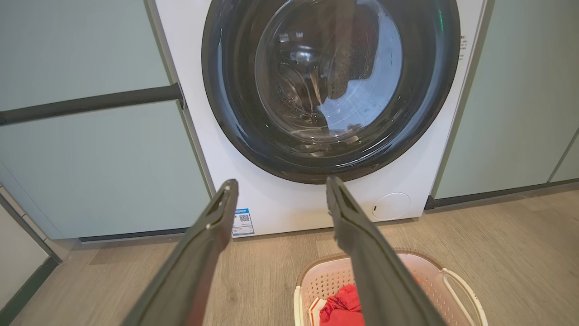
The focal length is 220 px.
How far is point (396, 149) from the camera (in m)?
0.506
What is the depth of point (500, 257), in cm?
58.3
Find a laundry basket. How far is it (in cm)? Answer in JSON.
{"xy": [328, 275], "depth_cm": 48.7}
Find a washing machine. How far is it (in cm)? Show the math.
Position in the image: (322, 79)
Endpoints: (186, 118), (453, 118)
Size in the image = 453 - 186 = 267 px
True size: about 61.4 cm
Depth = focal length * true size / size in the image = 220 * 61.4 / 267 = 50.6 cm
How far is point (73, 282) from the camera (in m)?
0.641
